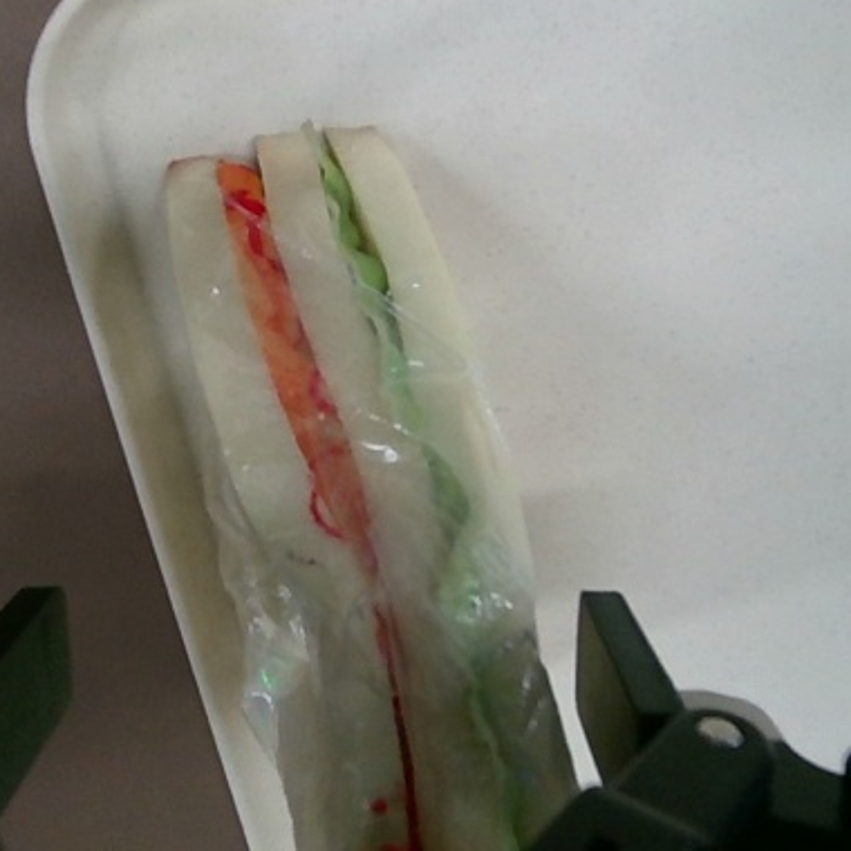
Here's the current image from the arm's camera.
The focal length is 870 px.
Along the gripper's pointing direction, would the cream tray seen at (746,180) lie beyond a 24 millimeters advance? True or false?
true
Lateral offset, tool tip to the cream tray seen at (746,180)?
right by 91 millimeters
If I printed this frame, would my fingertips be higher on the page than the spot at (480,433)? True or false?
false
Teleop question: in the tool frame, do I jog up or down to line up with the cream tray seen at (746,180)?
up
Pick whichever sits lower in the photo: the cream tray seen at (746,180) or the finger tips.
the finger tips
